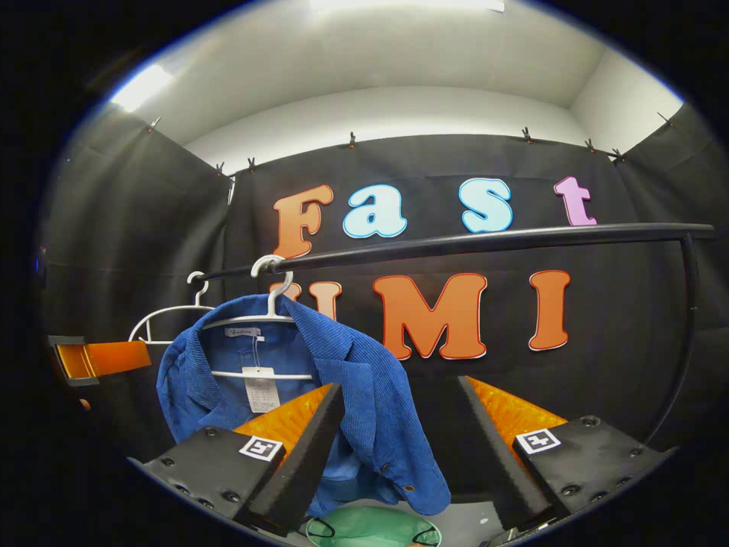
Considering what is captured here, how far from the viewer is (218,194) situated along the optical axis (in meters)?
0.93

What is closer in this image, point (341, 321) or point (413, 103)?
point (341, 321)

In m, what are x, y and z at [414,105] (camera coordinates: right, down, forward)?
(0.252, -1.108, 1.076)

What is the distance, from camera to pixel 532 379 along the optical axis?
625 millimetres

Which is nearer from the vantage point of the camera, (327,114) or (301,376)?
(301,376)

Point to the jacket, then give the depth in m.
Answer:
(366, 397), 0.289 m

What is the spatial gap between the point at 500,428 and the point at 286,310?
0.30 meters

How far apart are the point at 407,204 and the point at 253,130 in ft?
4.53

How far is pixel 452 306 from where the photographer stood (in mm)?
739

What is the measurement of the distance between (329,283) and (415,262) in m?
0.30

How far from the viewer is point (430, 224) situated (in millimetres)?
799

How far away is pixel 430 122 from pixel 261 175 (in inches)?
35.20

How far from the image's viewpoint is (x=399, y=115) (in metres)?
1.07

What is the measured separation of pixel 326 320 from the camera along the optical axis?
1.073ft

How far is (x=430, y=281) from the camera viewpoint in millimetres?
767

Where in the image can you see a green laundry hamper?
[372,528]

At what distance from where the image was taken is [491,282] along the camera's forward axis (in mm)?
716

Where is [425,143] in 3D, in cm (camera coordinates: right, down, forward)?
(24.1, -62.6, 87.5)

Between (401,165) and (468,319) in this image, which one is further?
(401,165)
